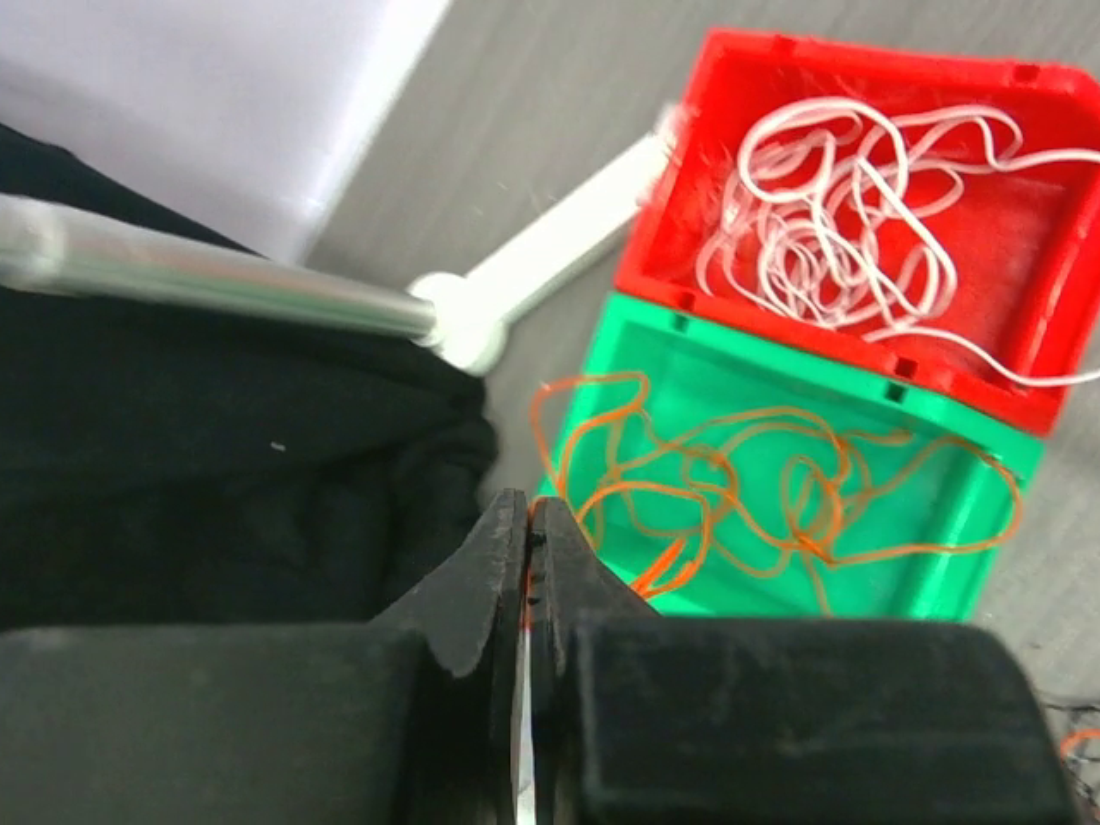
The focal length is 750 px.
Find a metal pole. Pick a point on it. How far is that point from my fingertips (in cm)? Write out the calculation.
Where the fingertips would meet: at (525, 506), depth: about 14.9 cm
Metal pole: at (35, 244), depth: about 20.3 cm
Ahead = object depth - fingertip depth = 20.3 - 14.9 = 5.4 cm
Right of the fingertips: about -13.6 cm
Down from the fingertips: about -6.5 cm
Distance = sqrt(ahead^2 + right^2 + down^2) = sqrt(5.4^2 + (-13.6)^2 + (-6.5)^2) = 16.0 cm
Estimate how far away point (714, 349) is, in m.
0.313
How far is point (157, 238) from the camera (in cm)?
24.0
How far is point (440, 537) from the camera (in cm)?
39.8
